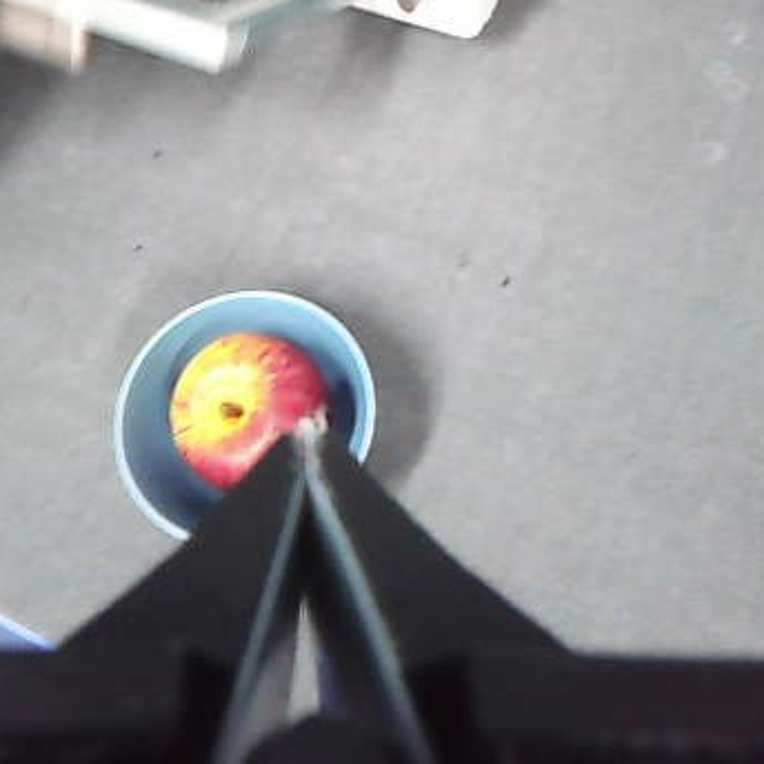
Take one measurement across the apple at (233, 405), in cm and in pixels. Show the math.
Physical size ≈ 7.2 cm
Edge pixels: (176, 442), (310, 357)
Size in the image = √((310 − 176)² + (442 − 357)²) = 159 px
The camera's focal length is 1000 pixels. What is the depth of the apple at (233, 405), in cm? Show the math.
Distance from the camera = focal length × physical size / size in the image = 1000 × 7.2 / 159 = 45.3 cm
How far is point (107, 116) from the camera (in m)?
0.604
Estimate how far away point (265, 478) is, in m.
0.112
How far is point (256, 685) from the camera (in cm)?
8.6
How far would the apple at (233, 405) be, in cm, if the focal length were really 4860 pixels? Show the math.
Distance from the camera = focal length × physical size / size in the image = 4860 × 7.2 / 159 = 220.1 cm
